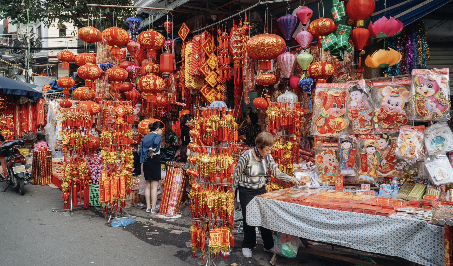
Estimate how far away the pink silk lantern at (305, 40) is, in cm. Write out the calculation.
Edge pixels: (298, 33), (308, 46)
Physical size ≈ 26.1 cm
Size in the image = √((308 − 298)² + (46 − 33)²) = 16 px
Focal length ≈ 310 px
Distance from the camera = focal length × physical size ÷ size in the image = 310 × 26.1 ÷ 16 = 505.7 cm
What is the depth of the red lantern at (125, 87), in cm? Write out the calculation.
Edge pixels: (120, 87), (133, 86)
Physical size ≈ 30.8 cm
Size in the image = √((133 − 120)² + (87 − 86)²) = 13 px
Distance from the camera = focal length × physical size ÷ size in the image = 310 × 30.8 ÷ 13 = 734.5 cm
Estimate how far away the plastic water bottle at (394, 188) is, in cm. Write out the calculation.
Edge pixels: (394, 177), (395, 198)
Physical size ≈ 24.4 cm
Size in the image = √((395 − 394)² + (198 − 177)²) = 21 px
Distance from the camera = focal length × physical size ÷ size in the image = 310 × 24.4 ÷ 21 = 360.2 cm
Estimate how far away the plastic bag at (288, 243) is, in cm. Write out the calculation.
Edge pixels: (274, 241), (298, 247)
Physical size ≈ 27.8 cm
Size in the image = √((298 − 274)² + (247 − 241)²) = 25 px
Distance from the camera = focal length × physical size ÷ size in the image = 310 × 27.8 ÷ 25 = 344.7 cm
